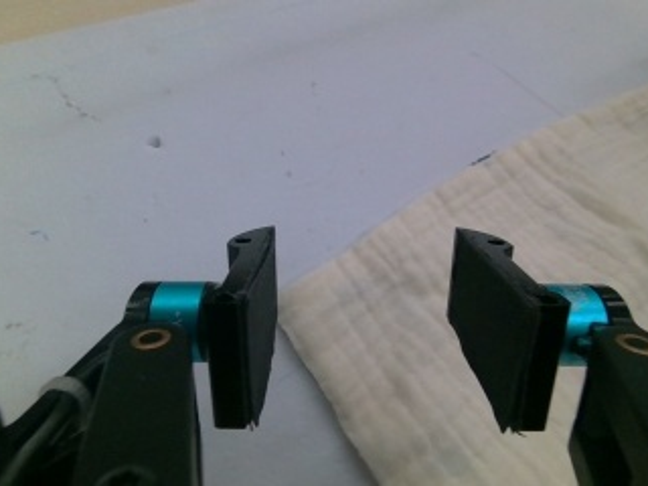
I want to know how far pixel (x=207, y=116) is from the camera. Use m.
0.202 m

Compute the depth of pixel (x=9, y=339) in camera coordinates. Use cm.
13.6 cm

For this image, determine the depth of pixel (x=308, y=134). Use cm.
20.5 cm

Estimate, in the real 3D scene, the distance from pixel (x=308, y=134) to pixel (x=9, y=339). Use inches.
5.5 in

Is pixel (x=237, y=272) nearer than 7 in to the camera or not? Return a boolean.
true

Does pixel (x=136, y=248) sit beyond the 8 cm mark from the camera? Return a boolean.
true

